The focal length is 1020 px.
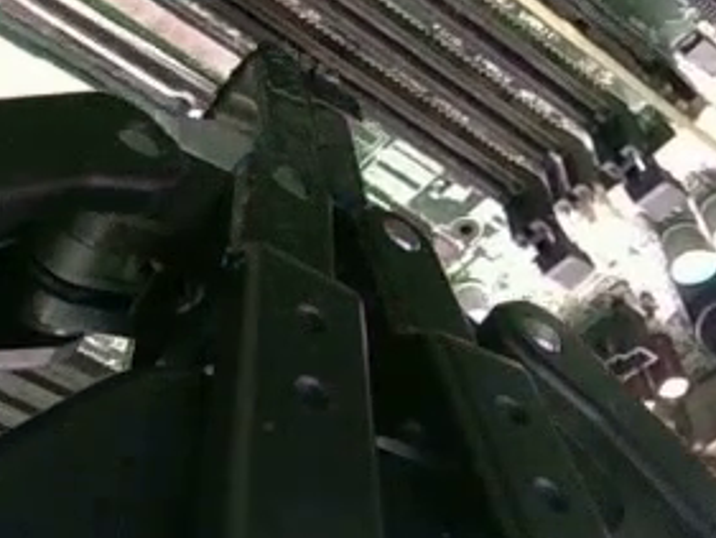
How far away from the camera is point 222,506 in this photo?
0.070m

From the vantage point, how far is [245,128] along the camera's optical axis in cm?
13.7

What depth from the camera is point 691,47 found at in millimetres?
170

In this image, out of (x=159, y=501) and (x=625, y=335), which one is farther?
(x=625, y=335)

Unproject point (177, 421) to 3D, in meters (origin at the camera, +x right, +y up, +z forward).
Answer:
(-0.015, -0.012, 0.082)

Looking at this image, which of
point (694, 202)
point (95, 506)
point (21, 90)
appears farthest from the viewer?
point (694, 202)

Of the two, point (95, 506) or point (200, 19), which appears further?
point (200, 19)

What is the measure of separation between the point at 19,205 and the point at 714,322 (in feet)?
0.466

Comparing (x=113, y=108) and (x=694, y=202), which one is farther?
(x=694, y=202)

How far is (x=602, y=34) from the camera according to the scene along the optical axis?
0.555ft

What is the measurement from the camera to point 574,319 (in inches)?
8.41

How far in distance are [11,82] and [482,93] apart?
0.259 ft

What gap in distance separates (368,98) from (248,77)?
32 millimetres

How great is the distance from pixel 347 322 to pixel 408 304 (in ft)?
0.060

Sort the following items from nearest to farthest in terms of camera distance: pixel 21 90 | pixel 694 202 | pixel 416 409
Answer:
pixel 416 409 → pixel 21 90 → pixel 694 202

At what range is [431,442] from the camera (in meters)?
0.096

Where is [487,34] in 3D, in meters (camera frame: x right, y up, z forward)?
(0.021, 0.038, 0.166)

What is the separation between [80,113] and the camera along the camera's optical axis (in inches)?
4.11

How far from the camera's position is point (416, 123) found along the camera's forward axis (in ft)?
0.576

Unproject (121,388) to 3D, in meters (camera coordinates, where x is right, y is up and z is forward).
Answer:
(-0.019, -0.010, 0.082)

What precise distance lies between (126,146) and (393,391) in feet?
0.123

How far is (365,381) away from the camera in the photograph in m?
0.089
